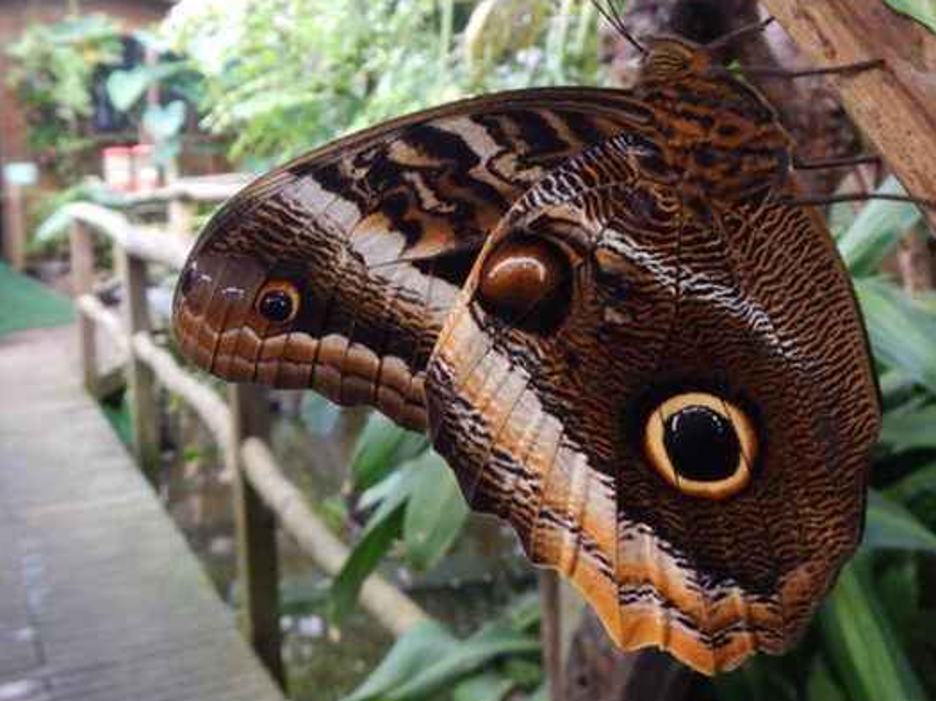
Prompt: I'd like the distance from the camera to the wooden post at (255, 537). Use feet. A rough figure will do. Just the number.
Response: 14

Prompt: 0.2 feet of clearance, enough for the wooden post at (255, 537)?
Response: no

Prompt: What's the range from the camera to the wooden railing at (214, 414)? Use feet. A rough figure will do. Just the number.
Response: 15

